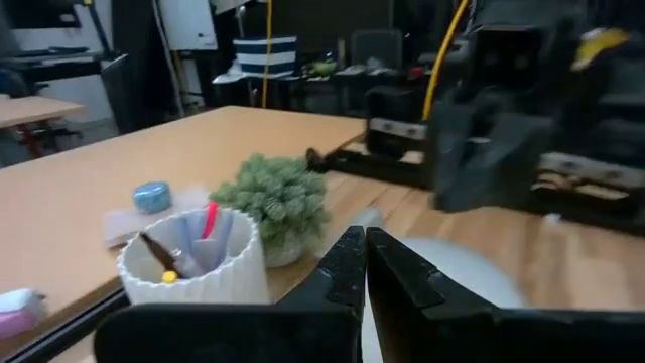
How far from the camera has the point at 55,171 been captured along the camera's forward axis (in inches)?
31.92

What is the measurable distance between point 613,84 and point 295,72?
1.856m

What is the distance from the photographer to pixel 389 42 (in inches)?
108.17

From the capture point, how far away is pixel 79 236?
0.533m

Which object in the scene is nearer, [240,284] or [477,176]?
[477,176]

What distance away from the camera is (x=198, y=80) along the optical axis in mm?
4027

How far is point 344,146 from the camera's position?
868mm

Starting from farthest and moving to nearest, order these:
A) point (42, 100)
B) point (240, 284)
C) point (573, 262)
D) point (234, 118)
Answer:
point (42, 100)
point (234, 118)
point (573, 262)
point (240, 284)

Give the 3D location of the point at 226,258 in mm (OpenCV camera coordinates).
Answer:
(-92, 69, 303)

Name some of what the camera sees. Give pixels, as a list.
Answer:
- dome [459,272]

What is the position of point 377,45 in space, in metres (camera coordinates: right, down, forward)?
(0.435, -1.163, 2.725)

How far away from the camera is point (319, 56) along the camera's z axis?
2.451m

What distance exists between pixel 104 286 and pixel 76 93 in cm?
357.7

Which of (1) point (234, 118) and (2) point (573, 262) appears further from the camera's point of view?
(1) point (234, 118)

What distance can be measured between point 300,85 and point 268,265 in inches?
76.21

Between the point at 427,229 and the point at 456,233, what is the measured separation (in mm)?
40

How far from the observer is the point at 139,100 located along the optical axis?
1.688m

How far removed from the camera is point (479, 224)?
0.500 metres
